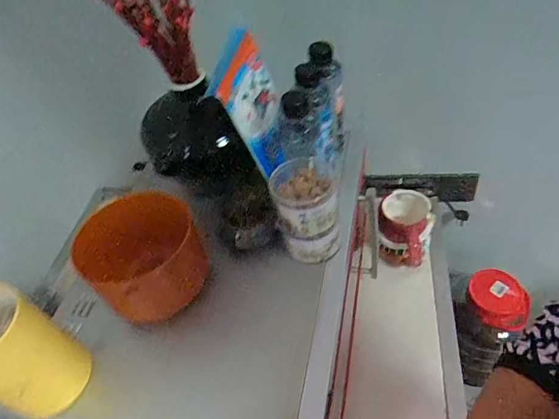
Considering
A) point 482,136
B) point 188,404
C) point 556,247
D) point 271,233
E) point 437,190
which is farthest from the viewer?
point 556,247

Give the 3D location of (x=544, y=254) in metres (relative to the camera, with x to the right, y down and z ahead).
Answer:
(0.705, 0.119, 1.116)

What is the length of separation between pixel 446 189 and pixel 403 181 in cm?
10.4

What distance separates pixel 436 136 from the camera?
818 mm

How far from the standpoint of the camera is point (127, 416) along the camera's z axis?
579 mm

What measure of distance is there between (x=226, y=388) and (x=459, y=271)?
0.802 metres

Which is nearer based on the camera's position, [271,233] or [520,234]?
[271,233]

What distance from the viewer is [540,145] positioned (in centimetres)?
85.7

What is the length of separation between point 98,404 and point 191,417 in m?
0.122

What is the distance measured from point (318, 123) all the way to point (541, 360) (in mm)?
345

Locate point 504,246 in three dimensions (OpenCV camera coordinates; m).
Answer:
(0.595, 0.098, 1.118)

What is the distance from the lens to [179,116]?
0.560 metres

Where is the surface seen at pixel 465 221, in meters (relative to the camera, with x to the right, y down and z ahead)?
(0.455, 0.030, 1.038)

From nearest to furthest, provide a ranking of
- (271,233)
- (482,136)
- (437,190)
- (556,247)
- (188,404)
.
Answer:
(271,233) → (188,404) → (482,136) → (437,190) → (556,247)

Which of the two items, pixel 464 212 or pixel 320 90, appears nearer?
pixel 320 90

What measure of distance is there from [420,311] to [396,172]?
0.312 meters

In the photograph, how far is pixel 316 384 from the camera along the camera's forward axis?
707 mm

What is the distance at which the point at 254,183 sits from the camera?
59.8cm

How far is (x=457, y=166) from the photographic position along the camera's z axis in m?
0.915

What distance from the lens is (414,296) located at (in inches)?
31.93

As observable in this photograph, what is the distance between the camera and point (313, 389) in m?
0.703

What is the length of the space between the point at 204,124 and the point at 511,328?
0.881 meters

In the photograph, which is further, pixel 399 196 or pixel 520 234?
pixel 520 234
